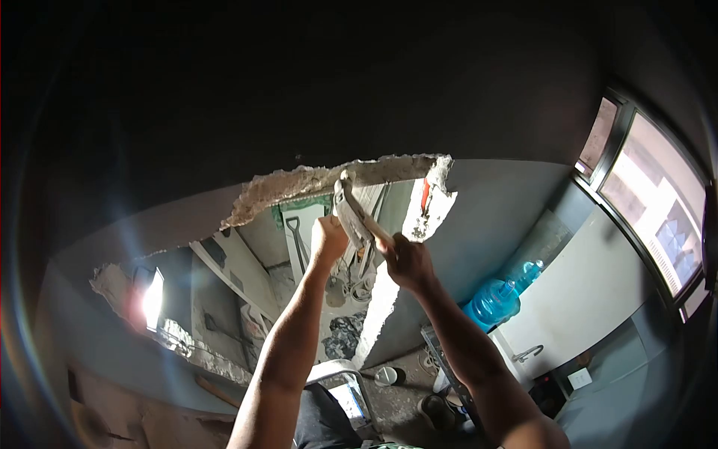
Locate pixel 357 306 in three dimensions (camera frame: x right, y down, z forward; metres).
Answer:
(-0.163, 0.830, 2.693)

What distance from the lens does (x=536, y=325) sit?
1.157 m

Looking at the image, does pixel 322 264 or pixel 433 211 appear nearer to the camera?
pixel 322 264

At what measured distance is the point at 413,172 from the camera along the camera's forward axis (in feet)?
1.767

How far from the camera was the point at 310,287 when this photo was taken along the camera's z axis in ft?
1.267

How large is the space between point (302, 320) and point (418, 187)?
0.499 meters

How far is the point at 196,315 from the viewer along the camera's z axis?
1.169 metres

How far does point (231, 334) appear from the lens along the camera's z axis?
66.11 inches

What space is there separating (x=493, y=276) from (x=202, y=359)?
5.774 ft

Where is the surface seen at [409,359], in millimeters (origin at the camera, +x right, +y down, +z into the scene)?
(434, 1378, 2322)

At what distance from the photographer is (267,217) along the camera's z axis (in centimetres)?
224.1

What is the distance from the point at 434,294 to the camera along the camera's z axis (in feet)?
1.331

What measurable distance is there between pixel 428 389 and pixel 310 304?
7.790 ft

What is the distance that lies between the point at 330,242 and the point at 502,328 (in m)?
1.585

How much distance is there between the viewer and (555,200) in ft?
3.310

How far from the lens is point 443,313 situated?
39.0 centimetres

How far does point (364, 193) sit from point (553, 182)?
5.834ft

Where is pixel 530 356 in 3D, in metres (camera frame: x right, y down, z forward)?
(1.114, 0.829, 1.152)

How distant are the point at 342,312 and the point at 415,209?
222.9 cm
